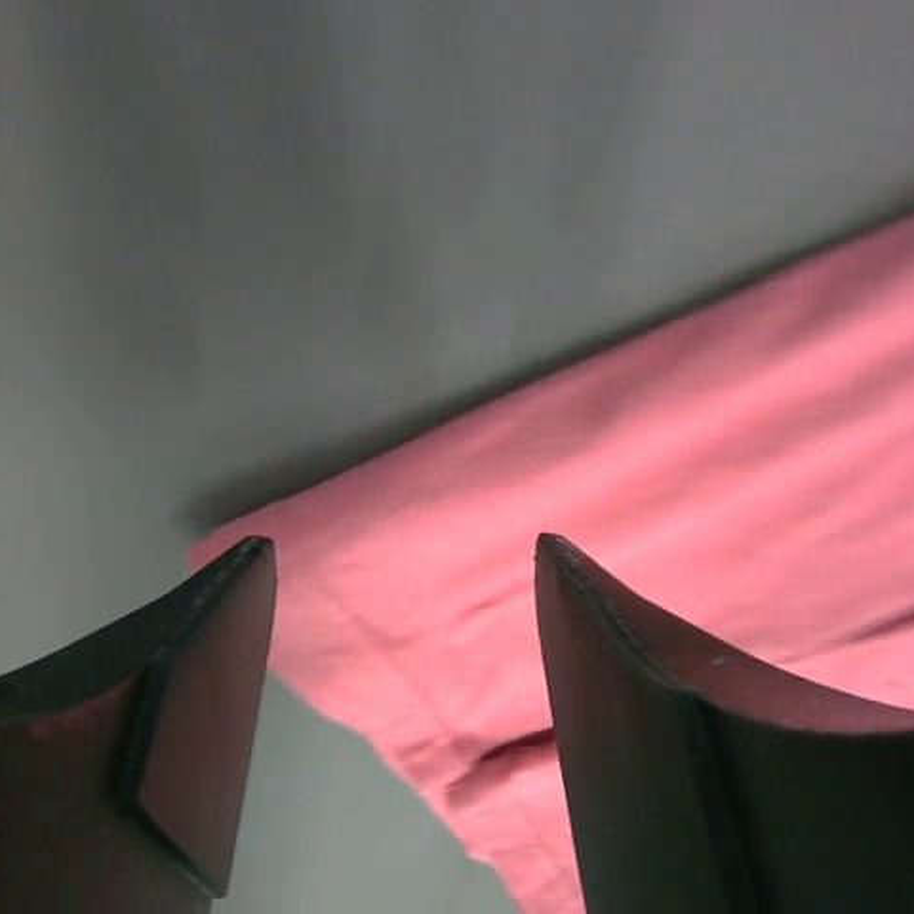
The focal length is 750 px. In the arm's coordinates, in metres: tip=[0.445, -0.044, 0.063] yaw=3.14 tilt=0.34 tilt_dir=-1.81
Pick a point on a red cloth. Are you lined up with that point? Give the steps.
Red cloth: pixel (775, 461)
Where the gripper would land: (391, 447)
Offset right in the image ≈ 0.099 m
Offset up in the image ≈ -0.008 m
Image right, in the arm's axes = (cos(yaw), sin(yaw)) = (cos(3.14), sin(3.14)) = (-1.000, 0.002)
Image up, in the arm's axes = (-sin(yaw), cos(yaw)) = (-0.002, -1.000)
Move = offset right × image right + offset up × image up = 0.099 × (-1.000, 0.002) + (-0.008) × (-0.002, -1.000) = (-0.099, 0.008) m
Goal = tip + move = (0.445, -0.044) + (-0.099, 0.008) = (0.346, -0.036) m
Distance to move = √((-0.099)² + 0.008²) = 0.099 m
Lined up (within 0.02 m)? 0.099 ≥ 0.02, so no
